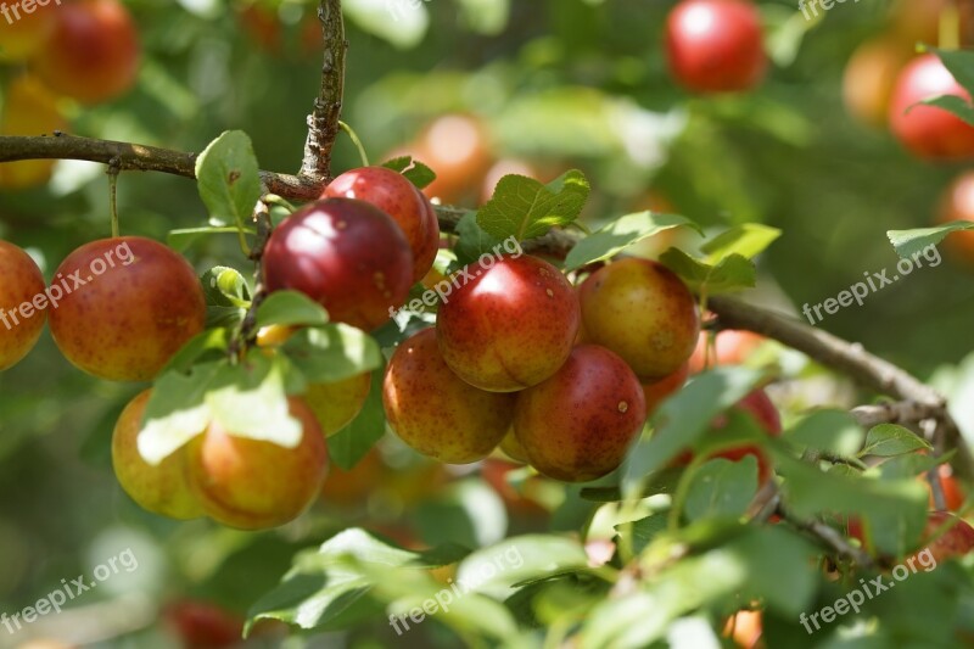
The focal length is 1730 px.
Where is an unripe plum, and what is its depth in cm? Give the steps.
Position in the image: (124, 307)
Endpoints: (50, 323), (202, 290)
Size in pixels = sqrt((202 - 50)^2 + (323 - 290)^2) = 156 px
Real size ≈ 2.8 cm
Distance = focal length * real size / size in pixels = 1730 * 2.8 / 156 = 31.1 cm
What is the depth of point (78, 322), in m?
0.313
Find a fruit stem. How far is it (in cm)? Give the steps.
Position in the image: (113, 197)
Endpoints: (112, 162), (115, 238)
Size in pixels = sqrt((115 - 112)^2 + (238 - 162)^2) = 76 px
Real size ≈ 1.4 cm
Distance = focal length * real size / size in pixels = 1730 * 1.4 / 76 = 31.9 cm
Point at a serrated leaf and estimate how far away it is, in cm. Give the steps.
Position in the image: (622, 236)
Endpoints: (565, 258), (683, 217)
Size in pixels = sqrt((683 - 565)^2 + (258 - 217)^2) = 125 px
Real size ≈ 2.5 cm
Distance = focal length * real size / size in pixels = 1730 * 2.5 / 125 = 34.6 cm
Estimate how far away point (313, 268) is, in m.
0.295
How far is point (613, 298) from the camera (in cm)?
36.3
